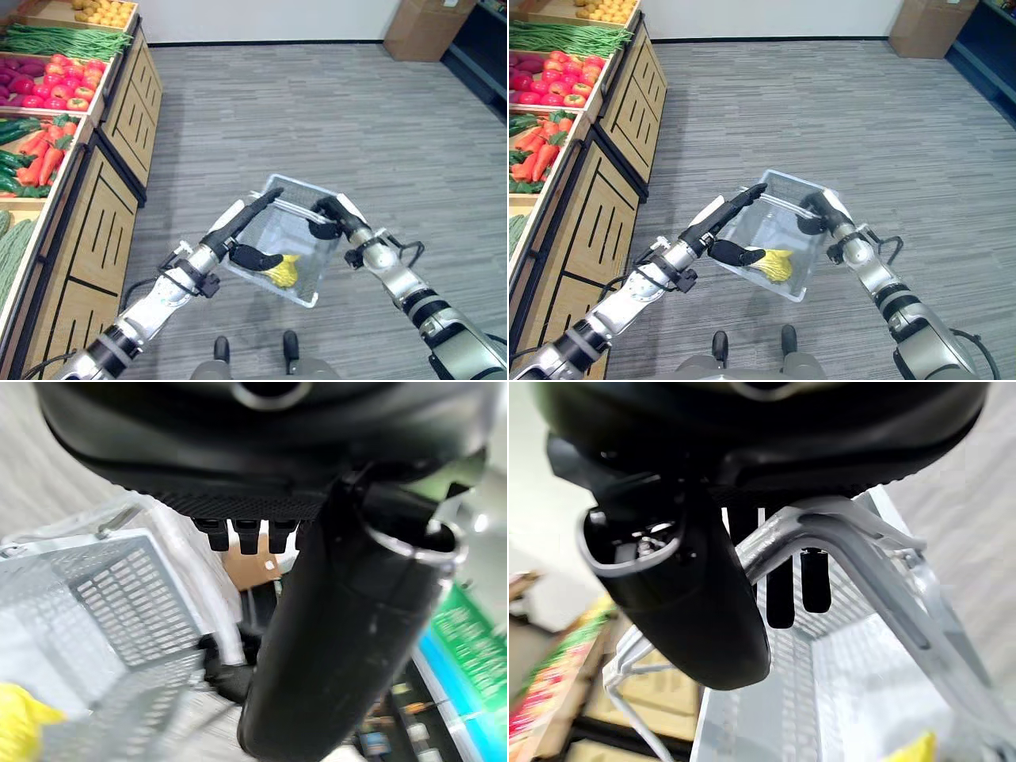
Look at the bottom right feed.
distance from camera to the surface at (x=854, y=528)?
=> Maybe 8 centimetres.
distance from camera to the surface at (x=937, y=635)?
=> Maybe 9 centimetres.
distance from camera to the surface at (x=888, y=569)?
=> Maybe 8 centimetres.
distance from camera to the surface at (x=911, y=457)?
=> Maybe 6 centimetres.
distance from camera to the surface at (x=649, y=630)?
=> Maybe 6 centimetres.
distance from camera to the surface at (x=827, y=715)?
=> Maybe 35 centimetres.
